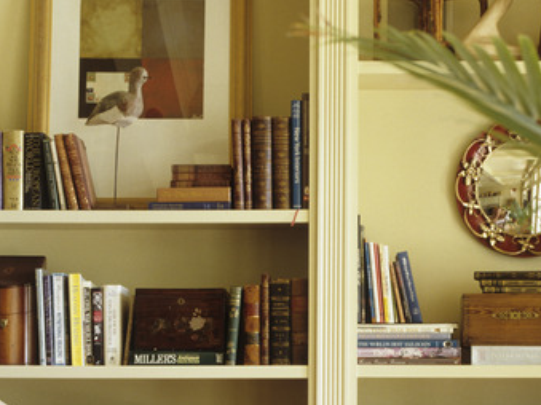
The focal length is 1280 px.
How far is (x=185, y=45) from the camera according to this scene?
13.3 ft

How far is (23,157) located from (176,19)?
0.65 meters

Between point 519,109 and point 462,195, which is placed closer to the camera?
point 519,109

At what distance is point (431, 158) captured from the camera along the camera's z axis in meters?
3.98

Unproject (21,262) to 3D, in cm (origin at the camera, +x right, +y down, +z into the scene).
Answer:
(-74, 18, 393)

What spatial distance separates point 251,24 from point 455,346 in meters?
1.20

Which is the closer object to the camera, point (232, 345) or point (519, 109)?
point (519, 109)

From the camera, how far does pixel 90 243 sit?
4092mm

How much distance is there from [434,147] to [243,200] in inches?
25.9

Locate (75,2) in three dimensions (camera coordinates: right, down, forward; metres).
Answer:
(-0.61, -0.63, 4.12)

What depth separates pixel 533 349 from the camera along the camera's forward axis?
3.63m

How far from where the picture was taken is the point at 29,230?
411 centimetres

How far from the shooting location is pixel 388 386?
3942mm

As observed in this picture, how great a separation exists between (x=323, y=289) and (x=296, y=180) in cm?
33

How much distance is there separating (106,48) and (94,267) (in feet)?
2.25

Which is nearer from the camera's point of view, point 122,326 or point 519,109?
point 519,109

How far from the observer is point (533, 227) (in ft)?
12.7

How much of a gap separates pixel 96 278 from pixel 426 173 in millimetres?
1084

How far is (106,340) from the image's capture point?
379 cm

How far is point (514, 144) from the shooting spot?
966 mm

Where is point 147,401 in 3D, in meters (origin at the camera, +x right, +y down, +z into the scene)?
(-0.38, 0.62, 4.02)
